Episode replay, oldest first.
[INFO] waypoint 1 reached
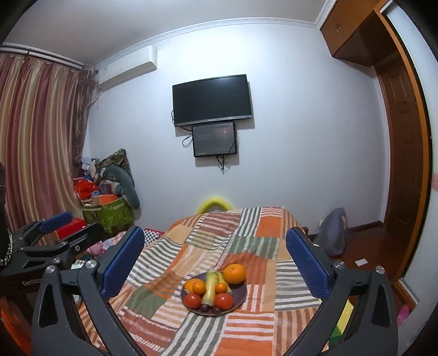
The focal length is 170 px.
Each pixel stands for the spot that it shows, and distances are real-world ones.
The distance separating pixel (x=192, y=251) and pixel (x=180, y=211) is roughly 109 centimeters.
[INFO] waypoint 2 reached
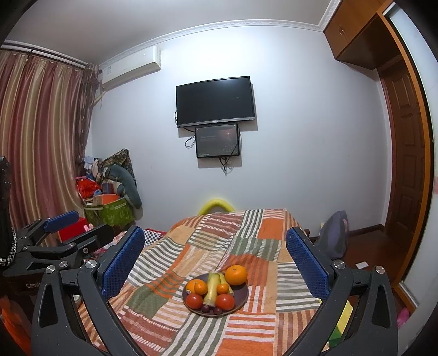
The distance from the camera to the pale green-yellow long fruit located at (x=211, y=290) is 40 centimeters.
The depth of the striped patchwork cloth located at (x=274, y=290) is 40 centimeters.
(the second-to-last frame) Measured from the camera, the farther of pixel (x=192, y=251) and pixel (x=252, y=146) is pixel (x=252, y=146).
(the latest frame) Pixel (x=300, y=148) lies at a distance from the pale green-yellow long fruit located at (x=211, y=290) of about 144 centimeters.
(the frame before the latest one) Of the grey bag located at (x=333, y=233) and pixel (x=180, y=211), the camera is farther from pixel (x=180, y=211).
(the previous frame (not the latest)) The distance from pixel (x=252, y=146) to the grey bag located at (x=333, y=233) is 111 centimeters.
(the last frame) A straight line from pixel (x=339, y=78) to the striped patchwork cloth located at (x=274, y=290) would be 203 centimeters long.
